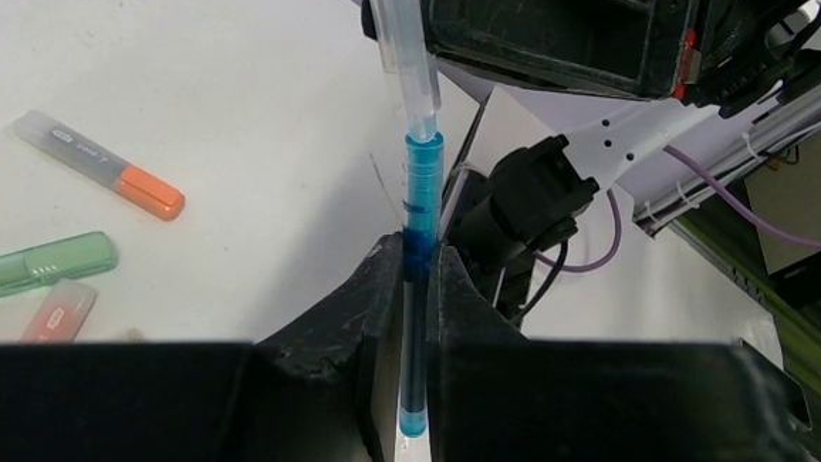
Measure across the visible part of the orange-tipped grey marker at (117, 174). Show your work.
True span ≈ 12.3 cm
Opposite edges: (20, 118), (181, 211)
Span in the image = √((181 - 20)² + (211 - 118)²) = 186 px
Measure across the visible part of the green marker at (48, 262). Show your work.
True span ≈ 2.5 cm
Opposite edges: (44, 245), (53, 283)
Span in the image = √((53 - 44)² + (283 - 245)²) = 39 px
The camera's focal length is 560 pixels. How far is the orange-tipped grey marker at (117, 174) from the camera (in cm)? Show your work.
Distance = focal length · true span / span in the image = 560 · 12.3 / 186 = 37.0 cm
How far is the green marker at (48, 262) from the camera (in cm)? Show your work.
Distance = focal length · true span / span in the image = 560 · 2.5 / 39 = 35.9 cm
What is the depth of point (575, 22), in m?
0.152
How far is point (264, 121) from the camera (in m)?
0.513
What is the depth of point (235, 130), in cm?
48.9
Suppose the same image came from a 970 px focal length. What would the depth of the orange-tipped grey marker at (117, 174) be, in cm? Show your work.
Distance = focal length · true span / span in the image = 970 · 12.3 / 186 = 64.1 cm
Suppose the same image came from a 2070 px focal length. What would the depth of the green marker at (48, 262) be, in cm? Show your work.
Distance = focal length · true span / span in the image = 2070 · 2.5 / 39 = 132.7 cm
